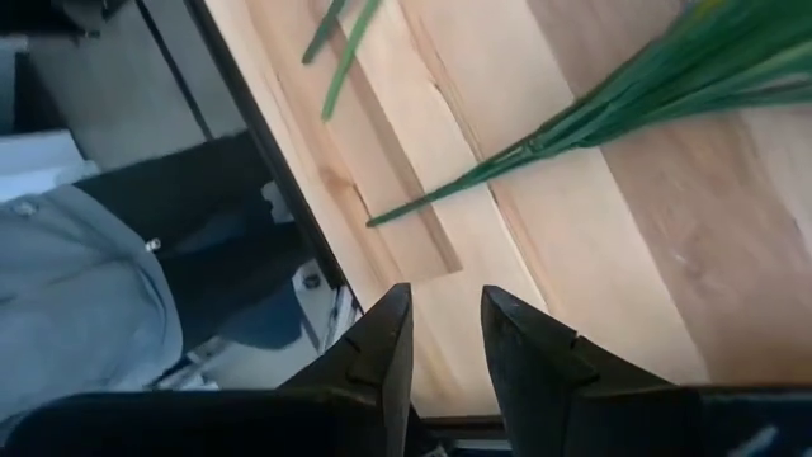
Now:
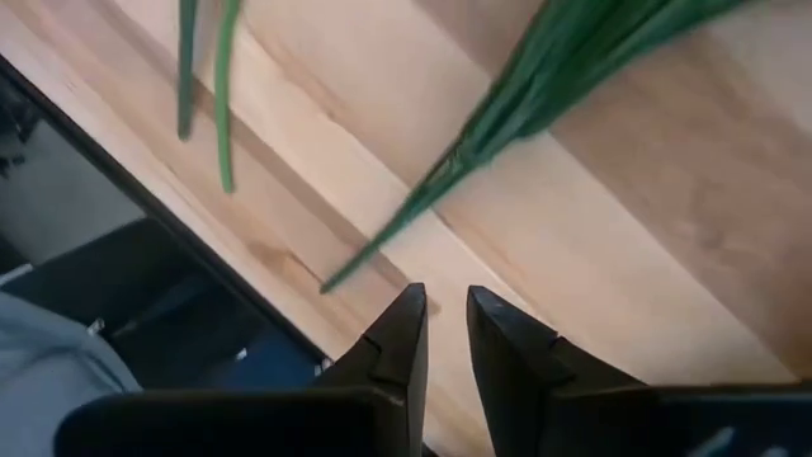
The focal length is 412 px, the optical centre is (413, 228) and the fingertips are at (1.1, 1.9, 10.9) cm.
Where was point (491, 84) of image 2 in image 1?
[576, 99]
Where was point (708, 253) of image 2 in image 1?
[689, 282]
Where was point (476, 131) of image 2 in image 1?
[551, 131]
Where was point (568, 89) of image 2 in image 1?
[630, 121]
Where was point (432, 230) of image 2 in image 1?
[480, 199]
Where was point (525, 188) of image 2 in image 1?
[567, 188]
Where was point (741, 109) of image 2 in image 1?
[750, 182]
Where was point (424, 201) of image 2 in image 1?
[485, 175]
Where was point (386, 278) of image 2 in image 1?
[427, 228]
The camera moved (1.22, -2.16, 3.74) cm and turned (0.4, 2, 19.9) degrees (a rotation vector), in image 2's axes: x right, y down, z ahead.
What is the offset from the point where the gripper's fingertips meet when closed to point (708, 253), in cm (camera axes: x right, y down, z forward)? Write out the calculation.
Match in image 1: (689, 282)
Lens distortion: small
With the camera's turn undone = (689, 282) rotated by (-0.4, -2, -19.9) degrees = (671, 191)
Parallax in y = 191 - 253 = -62 px
Pixels from centre = 191 - 228 = -37 px
Depth = (focal length * move down - pixels from centre * move ahead) / parallax = (412 * (-2.16) - (-37) * 3.74) / (-62) = (-889.92 - (-138.38)) / (-62) = -751.54 / (-62) = 12.1 cm
Right of the camera = (x - centre x) * depth / focal length = (708 - 413) * 12.1 / 412 = 8.7 cm
Down from the camera = (y - centre y) * depth / focal length = (253 - 228) * 12.1 / 412 = 0.7 cm
From the fingertips = (right, down, depth) - fingertips = (8.7, 0.7, 12.1) - (1.1, 1.9, 10.9) = (7.6, -1.2, 1.2) cm
Is that point where the fingertips would close? no
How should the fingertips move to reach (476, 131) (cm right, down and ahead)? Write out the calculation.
Match in image 1: (551, 131)
Lens distortion: small
With the camera's turn undone = (551, 131) rotated by (-0.4, -2, -19.9) degrees = (495, 97)
Parallax in y = 97 - 131 = -34 px
Pixels from centre = 97 - 228 = -131 px
Depth = (focal length * move down - pixels from centre * move ahead) / parallax = (412 * (-2.16) - (-131) * 3.74) / (-34) = (-889.92 - (-489.94)) / (-34) = -399.98 / (-34) = 11.8 cm
Right of the camera = (x - centre x) * depth / focal length = (476 - 413) * 11.8 / 412 = 1.8 cm
Down from the camera = (y - centre y) * depth / focal length = (131 - 228) * 11.8 / 412 = -2.8 cm
From the fingertips = (right, down, depth) - fingertips = (1.8, -2.8, 11.8) - (1.1, 1.9, 10.9) = (0.7, -4.7, 0.9) cm
Is that point where the fingertips would close? no
